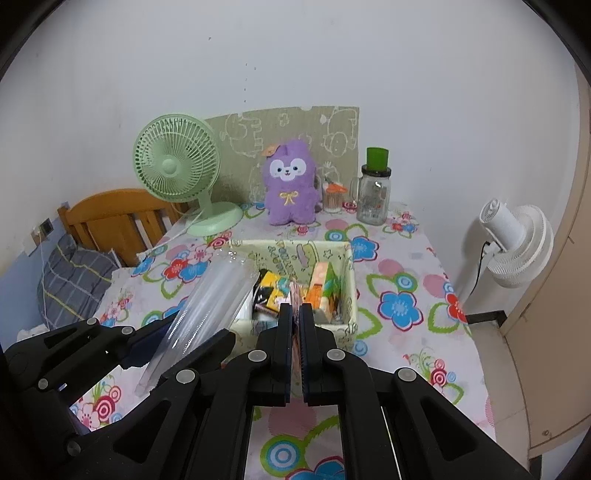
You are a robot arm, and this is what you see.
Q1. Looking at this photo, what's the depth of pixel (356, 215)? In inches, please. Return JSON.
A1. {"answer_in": 22.0}

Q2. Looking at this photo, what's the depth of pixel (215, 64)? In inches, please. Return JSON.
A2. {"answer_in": 17.1}

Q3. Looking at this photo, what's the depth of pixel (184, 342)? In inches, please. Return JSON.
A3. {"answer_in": 4.5}

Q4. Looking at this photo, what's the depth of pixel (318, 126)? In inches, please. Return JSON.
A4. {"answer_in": 21.0}

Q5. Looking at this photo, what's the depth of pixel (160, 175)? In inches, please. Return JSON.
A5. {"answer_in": 16.3}

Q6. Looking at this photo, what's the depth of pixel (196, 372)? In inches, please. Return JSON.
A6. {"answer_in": 2.6}

